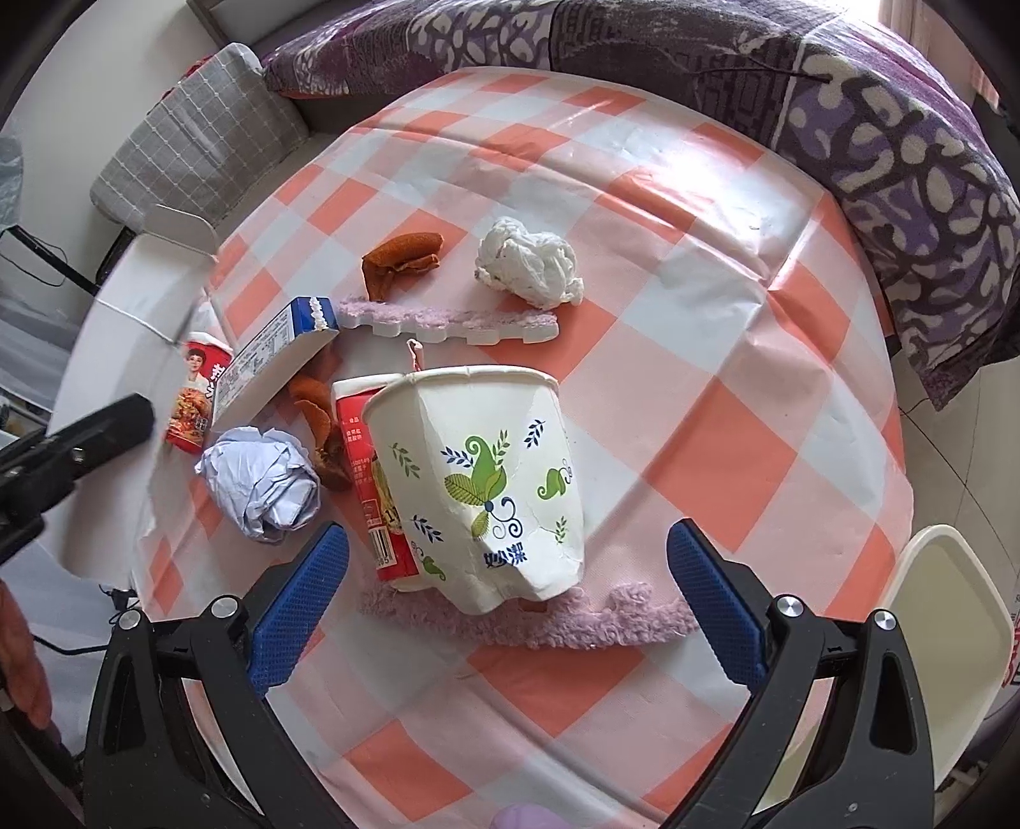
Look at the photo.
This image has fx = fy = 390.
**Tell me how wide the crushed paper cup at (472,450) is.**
~6.5 centimetres

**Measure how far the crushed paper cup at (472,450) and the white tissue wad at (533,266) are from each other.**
~9.4 centimetres

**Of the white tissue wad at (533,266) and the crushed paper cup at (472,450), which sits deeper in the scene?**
the white tissue wad

